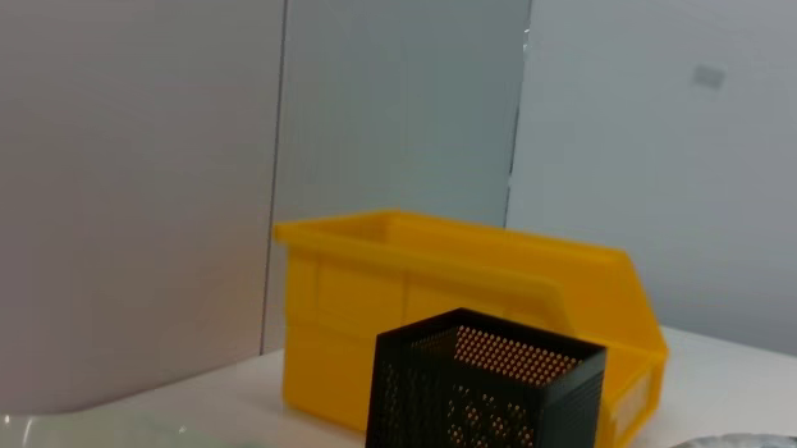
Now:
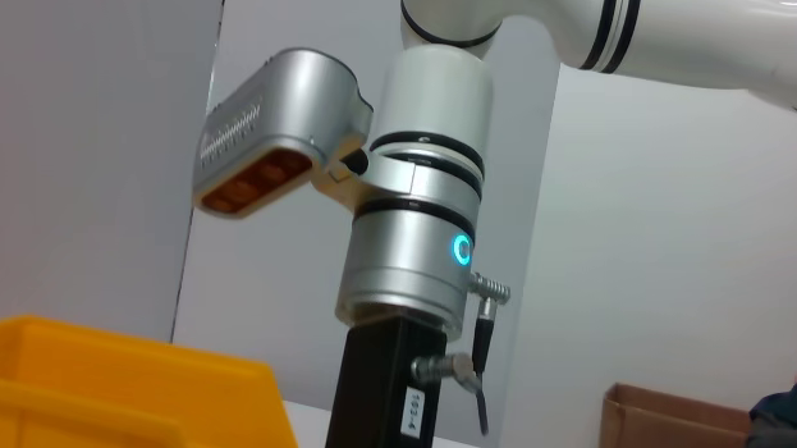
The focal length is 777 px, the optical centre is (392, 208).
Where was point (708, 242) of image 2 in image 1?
out of view
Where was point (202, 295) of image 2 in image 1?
[530, 210]
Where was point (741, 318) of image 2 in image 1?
out of view
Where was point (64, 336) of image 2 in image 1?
[424, 224]
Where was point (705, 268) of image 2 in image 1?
out of view
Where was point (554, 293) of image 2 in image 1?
out of view
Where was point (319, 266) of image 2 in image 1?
[652, 178]
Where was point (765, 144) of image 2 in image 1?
out of view
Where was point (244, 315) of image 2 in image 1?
[573, 230]
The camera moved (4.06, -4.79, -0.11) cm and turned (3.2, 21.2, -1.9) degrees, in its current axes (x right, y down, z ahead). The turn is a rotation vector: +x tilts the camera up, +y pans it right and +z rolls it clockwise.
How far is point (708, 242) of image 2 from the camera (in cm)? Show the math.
In image 1: out of view, so can't triangulate
Depth: about 251.6 cm
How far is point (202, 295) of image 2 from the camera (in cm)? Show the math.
In image 1: (530, 210)
Lens distortion: small
Without the rotation = (530, 210) rotated by (-3.2, -21.2, 1.9) degrees = (238, 254)
Disparity in y = 254 - 295 = -41 px
Pixels from centre = 254 - 208 = 46 px
Depth = (focal length * move down - pixels from centre * move ahead) / disparity = (777 * (-4.79) - 46 * (-0.11)) / (-41) = (-3721.83 - (-5.06)) / (-41) = -3716.77 / (-41) = 90.7 cm
